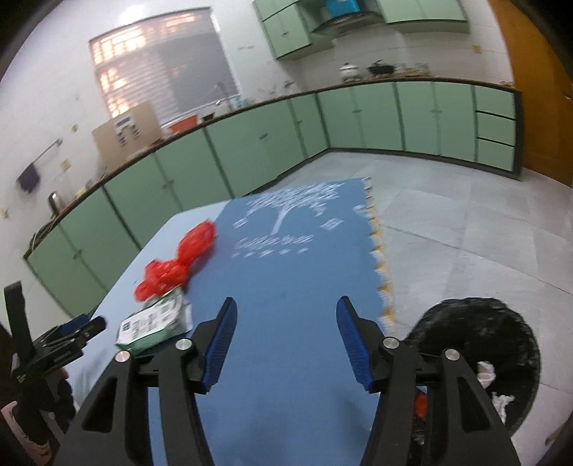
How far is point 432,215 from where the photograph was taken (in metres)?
1.042

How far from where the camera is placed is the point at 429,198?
118.1 centimetres

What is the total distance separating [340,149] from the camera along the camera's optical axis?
2.348 meters

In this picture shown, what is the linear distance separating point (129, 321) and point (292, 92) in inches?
120.53

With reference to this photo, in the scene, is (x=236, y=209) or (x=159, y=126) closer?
(x=236, y=209)

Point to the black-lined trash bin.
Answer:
(483, 355)

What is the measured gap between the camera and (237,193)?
72.42 inches

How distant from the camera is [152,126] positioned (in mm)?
1334

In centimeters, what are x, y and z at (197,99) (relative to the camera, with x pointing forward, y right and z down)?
(175.0, -90.4, -146.5)

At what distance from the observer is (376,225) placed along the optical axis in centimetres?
32.7

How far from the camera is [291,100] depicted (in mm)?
1888

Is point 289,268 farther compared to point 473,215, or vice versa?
point 473,215

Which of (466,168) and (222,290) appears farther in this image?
(466,168)

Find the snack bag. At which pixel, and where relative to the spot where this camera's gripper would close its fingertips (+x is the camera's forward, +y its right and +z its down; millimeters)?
(154, 323), offset (116, -181, 71)

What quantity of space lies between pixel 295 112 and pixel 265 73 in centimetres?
84.6

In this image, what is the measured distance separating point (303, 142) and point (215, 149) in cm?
98.7

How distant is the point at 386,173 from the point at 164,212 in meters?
1.769

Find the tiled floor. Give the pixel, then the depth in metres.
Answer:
[465, 222], 0.909 metres

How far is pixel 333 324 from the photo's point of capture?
20.7 centimetres

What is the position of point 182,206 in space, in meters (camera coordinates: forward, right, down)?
(1.542, -0.805, -0.288)
